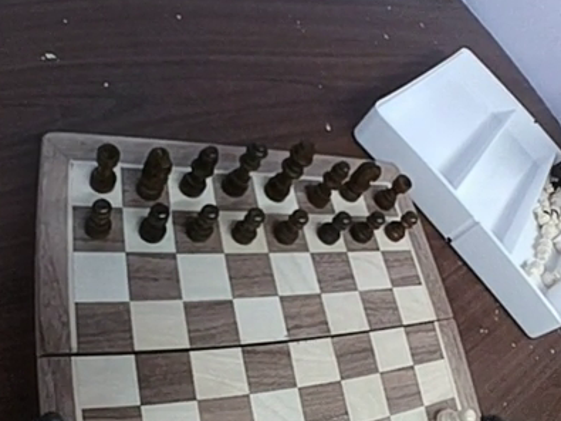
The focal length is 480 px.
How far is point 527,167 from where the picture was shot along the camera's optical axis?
0.566 m

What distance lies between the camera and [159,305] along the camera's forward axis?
257mm

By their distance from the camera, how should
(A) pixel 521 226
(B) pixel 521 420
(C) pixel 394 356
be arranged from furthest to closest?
(A) pixel 521 226, (B) pixel 521 420, (C) pixel 394 356

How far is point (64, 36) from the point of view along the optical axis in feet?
1.171

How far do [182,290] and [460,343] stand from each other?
21.2 cm

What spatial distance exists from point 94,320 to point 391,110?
1.119ft

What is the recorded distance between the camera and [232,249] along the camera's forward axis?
0.296 meters

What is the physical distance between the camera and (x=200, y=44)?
0.420 m

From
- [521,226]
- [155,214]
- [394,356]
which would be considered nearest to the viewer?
[155,214]

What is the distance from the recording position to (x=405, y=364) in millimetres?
306

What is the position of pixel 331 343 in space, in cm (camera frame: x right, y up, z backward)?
(3.2, -8.3, -29.2)

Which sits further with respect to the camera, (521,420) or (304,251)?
(521,420)

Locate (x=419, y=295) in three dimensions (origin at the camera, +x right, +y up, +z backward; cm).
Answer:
(10.4, -6.3, -34.3)

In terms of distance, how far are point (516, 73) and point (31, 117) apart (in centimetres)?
74.2

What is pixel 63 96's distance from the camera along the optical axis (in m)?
0.328

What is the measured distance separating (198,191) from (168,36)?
18.6 centimetres

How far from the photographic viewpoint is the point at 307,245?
0.322m

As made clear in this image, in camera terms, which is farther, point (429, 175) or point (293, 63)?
point (293, 63)

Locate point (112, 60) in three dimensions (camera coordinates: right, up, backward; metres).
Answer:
(-0.139, 0.124, -0.366)

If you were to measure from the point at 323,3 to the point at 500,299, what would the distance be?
1.310 ft

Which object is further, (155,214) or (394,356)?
(394,356)

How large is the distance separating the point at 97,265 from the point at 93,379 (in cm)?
6.4

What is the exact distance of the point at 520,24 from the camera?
0.777 meters
